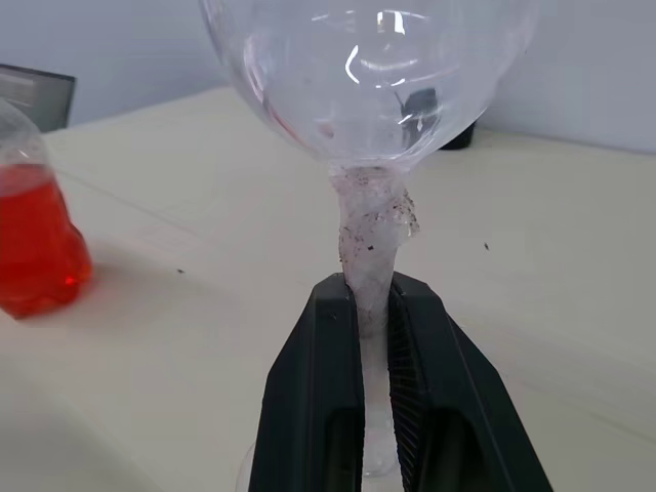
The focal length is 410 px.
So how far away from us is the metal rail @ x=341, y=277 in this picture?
can't see any metal rail
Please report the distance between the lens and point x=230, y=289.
27.2 centimeters
